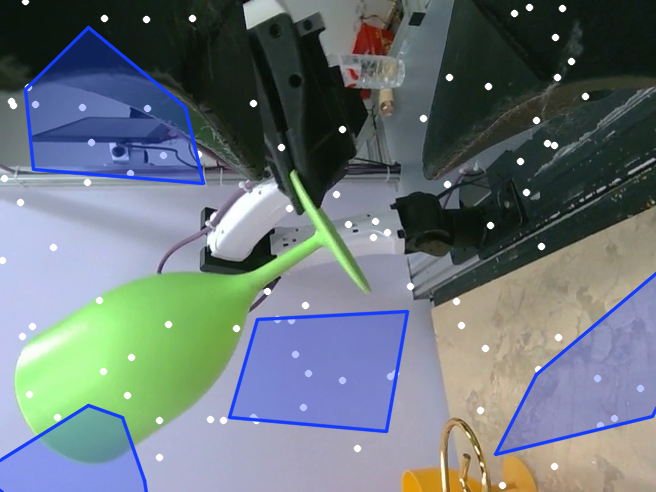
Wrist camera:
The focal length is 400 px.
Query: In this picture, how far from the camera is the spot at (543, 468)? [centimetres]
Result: 52.4 centimetres
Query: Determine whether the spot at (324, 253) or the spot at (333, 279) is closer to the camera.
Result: the spot at (324, 253)
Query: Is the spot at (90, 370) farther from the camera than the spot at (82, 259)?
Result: no
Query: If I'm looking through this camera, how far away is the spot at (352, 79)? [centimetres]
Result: 88.8 centimetres
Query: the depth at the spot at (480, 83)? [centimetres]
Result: 9.3 centimetres
